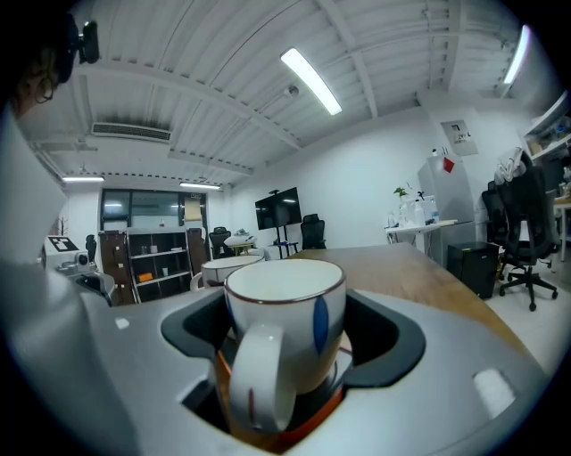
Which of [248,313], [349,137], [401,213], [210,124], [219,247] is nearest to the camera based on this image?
[248,313]

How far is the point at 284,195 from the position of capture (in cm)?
280.6

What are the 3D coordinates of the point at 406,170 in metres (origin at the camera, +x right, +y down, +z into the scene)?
(1.933, -0.882, 1.675)

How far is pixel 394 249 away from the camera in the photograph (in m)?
0.498

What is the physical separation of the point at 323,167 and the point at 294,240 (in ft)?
5.649

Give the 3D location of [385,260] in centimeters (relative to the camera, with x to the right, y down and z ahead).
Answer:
(33.7, 12.3, 39.3)

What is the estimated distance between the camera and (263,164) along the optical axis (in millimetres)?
3734

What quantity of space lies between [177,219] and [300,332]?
5011mm

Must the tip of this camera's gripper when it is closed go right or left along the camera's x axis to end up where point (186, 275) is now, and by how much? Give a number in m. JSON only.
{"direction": "left", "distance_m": 1.481}

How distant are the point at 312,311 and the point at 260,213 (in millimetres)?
3404

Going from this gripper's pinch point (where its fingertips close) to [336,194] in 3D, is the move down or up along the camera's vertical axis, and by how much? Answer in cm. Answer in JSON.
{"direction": "up", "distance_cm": 63.5}

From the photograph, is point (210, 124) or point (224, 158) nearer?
point (210, 124)

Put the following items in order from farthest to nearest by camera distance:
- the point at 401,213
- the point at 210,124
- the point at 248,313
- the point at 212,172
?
the point at 212,172, the point at 210,124, the point at 401,213, the point at 248,313

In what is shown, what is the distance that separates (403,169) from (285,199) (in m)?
2.245

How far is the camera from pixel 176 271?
156.1 cm

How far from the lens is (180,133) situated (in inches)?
73.63

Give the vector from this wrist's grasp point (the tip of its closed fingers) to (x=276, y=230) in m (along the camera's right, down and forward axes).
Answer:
(-0.282, 0.090, 3.283)

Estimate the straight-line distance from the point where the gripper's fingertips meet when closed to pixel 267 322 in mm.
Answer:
40

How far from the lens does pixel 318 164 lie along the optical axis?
8.840ft

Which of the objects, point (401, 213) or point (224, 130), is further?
point (224, 130)

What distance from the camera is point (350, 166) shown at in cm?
229.7

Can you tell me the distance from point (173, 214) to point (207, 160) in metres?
2.137

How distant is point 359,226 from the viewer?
2.229m

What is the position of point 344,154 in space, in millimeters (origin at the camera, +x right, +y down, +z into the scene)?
(1124, -1380, 2349)

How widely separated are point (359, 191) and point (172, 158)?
13.082ft

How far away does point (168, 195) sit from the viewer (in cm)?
342.1
